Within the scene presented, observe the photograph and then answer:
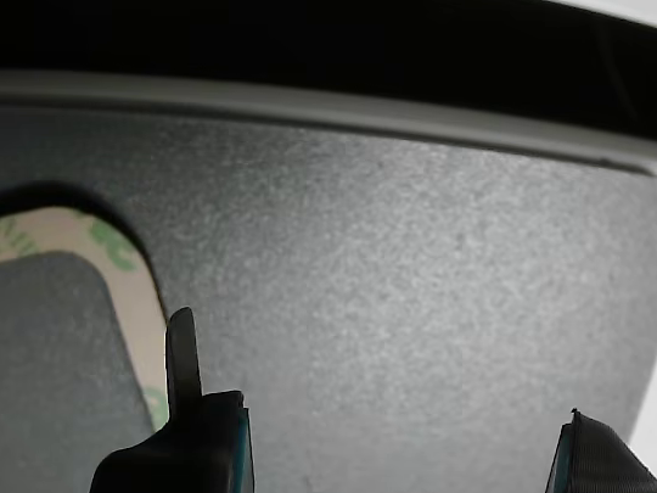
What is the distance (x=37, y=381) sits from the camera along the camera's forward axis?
205mm

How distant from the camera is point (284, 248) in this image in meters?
0.201

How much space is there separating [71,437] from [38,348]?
0.092 feet

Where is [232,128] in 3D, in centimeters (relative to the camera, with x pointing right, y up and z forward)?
(-2.2, 2.7, 18.9)

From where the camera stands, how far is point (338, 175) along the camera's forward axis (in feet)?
0.643

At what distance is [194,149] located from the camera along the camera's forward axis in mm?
190

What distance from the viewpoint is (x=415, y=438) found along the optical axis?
0.225 metres

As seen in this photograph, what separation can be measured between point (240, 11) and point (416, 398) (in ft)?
0.360

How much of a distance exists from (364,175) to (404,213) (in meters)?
0.014

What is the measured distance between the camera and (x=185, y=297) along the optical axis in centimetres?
20.2

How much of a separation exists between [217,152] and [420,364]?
76 mm

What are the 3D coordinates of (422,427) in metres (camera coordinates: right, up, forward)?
(0.026, -0.049, 0.224)

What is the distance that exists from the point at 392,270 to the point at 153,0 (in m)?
0.087

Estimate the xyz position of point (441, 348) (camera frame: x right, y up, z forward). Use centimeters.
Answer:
(2.9, -2.6, 21.5)

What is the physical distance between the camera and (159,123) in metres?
0.187

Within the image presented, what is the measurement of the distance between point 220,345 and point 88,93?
0.232 feet

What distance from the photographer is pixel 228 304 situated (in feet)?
0.670

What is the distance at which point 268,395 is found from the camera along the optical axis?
0.705 feet
